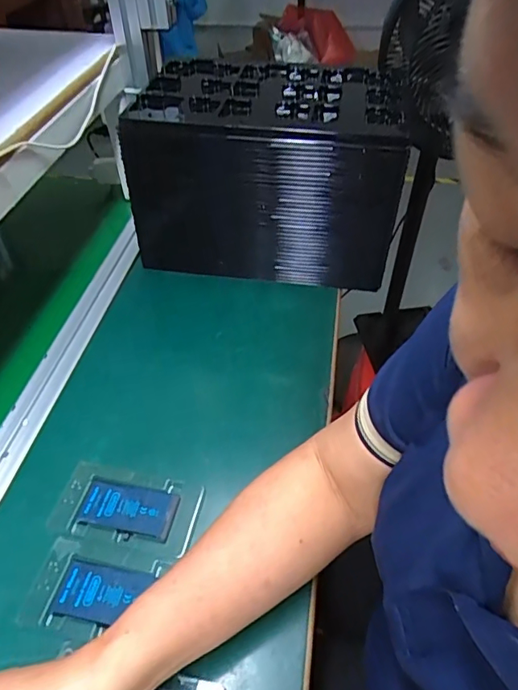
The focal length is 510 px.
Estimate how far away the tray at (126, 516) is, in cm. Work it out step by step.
Edges: (60, 495), (195, 526)
True size ≈ 12.8 cm
Size in the image = √((195 - 60)² + (526 - 495)²) = 139 px
Depth = focal length × true size / size in the image = 510 × 12.8 / 139 = 47.0 cm
